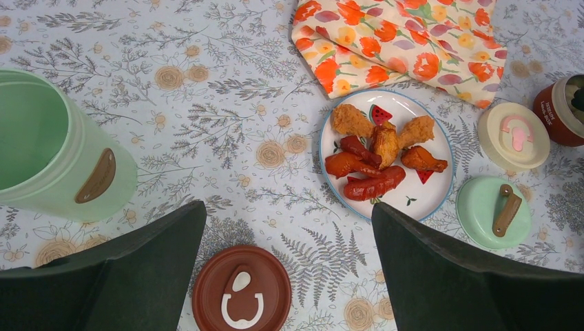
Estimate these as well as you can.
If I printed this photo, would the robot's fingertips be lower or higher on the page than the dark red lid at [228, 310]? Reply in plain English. The robot's fingertips are higher in the photo.
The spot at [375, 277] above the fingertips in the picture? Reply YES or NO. NO.
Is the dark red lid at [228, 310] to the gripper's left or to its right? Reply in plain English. With respect to the fingers, the dark red lid at [228, 310] is located on the left.
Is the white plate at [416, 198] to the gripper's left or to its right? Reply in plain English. With respect to the fingers, the white plate at [416, 198] is located on the right.
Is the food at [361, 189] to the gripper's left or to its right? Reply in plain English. With respect to the fingers, the food at [361, 189] is located on the right.
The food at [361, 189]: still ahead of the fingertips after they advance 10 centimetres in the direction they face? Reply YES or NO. YES
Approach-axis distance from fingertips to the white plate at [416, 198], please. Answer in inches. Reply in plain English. The fingertips would draw even with the white plate at [416, 198] after a forward move of 6.2 inches.
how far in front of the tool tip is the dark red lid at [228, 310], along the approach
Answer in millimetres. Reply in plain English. The remaining forward travel before the fingers are even with the dark red lid at [228, 310] is 9 millimetres.
